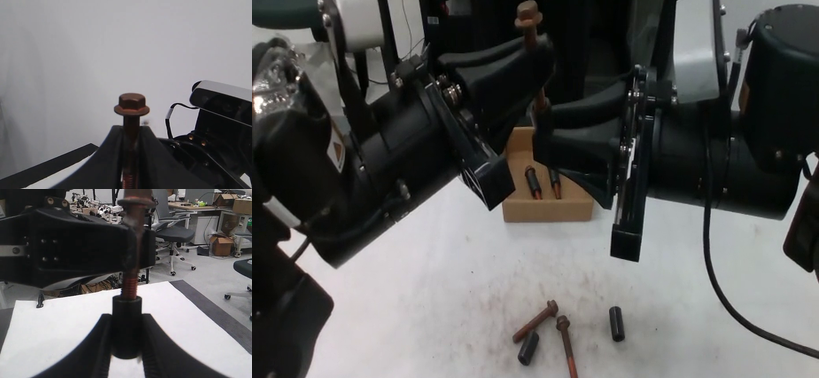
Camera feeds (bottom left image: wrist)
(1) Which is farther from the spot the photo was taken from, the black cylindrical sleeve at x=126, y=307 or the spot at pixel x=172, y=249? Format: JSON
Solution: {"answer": "spot at pixel x=172, y=249"}
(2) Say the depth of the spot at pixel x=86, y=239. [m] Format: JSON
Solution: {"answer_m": 0.12}
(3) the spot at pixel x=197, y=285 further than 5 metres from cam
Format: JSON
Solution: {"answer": false}
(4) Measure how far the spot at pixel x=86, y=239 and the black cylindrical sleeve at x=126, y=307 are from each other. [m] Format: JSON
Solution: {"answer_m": 0.05}
